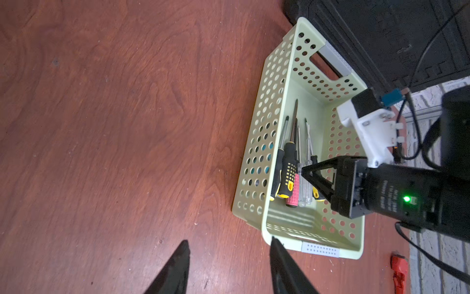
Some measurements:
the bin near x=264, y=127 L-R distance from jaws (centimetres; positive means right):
+4.6
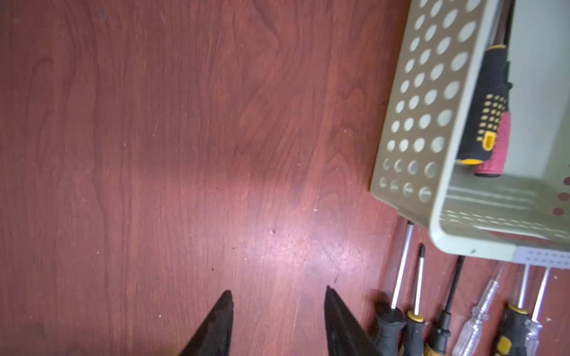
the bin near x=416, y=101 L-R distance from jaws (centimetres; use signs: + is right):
+9.7
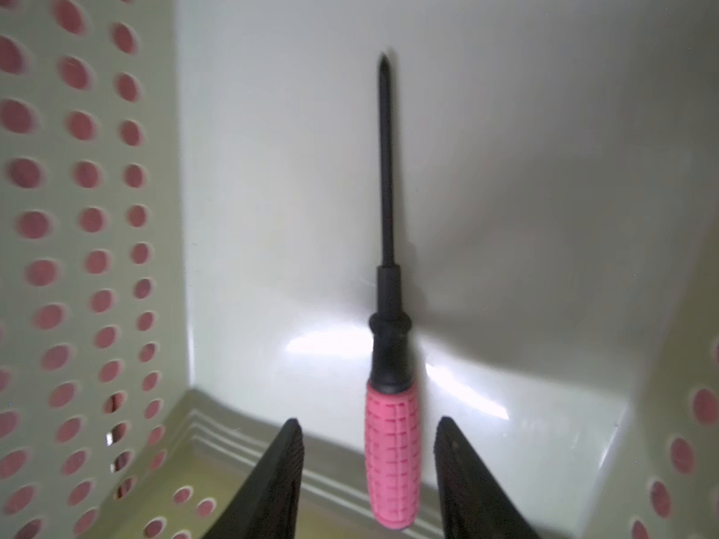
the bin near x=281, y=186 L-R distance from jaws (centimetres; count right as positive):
-3.7
